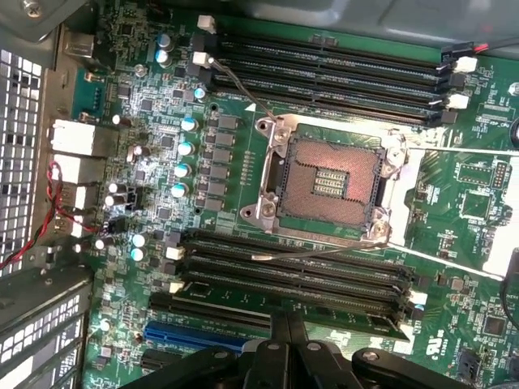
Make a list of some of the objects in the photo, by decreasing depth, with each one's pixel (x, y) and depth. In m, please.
1. green motherboard: [461, 204]; 0.199 m
2. red and black cable: [54, 197]; 0.190 m
3. red and black cable: [492, 45]; 0.179 m

